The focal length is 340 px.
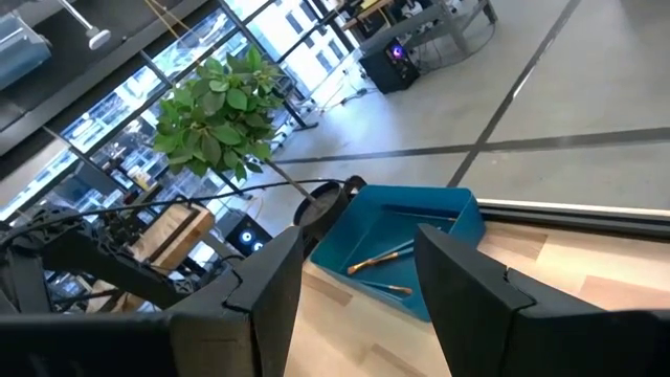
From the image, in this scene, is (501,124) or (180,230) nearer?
(180,230)

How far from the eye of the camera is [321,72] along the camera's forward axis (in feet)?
15.910

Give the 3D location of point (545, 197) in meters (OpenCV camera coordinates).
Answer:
(0.947, 0.055, 1.507)

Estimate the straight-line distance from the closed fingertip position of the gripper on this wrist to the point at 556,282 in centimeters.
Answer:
36.5

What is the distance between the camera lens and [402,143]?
2770 millimetres

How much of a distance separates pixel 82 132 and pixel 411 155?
373.4 centimetres

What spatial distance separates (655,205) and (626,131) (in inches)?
17.85

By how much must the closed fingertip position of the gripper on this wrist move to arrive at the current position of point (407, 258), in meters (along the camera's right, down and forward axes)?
(0.108, 0.098, 0.435)

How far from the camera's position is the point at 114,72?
392.6 centimetres

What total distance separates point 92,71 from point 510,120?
4.258 meters

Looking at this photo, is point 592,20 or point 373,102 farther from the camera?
point 373,102

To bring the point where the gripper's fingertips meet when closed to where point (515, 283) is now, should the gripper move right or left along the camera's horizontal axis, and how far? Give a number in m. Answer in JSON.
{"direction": "right", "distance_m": 0.026}

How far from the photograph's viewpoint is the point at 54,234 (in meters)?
0.438

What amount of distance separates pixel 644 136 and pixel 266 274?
188.4 cm

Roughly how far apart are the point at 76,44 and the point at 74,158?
1.261 meters

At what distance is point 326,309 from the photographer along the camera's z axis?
0.589 meters

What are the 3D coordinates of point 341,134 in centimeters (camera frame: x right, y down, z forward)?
(9.3, -57.5, 388.3)

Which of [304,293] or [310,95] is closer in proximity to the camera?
[304,293]

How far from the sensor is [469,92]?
2.652 m

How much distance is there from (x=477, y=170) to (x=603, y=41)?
110.7 centimetres

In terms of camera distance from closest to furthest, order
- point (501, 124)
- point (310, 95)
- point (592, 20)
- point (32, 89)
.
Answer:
point (501, 124) → point (592, 20) → point (32, 89) → point (310, 95)

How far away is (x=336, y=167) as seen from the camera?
10.853 feet

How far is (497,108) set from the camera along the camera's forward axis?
2.244m

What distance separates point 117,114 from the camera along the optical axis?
4.003 metres

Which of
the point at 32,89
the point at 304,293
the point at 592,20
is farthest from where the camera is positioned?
the point at 32,89

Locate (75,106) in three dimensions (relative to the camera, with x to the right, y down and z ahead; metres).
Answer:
(-2.914, -0.890, 3.807)

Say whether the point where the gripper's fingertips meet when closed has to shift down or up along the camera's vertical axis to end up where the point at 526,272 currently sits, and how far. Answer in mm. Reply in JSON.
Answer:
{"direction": "down", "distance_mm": 86}
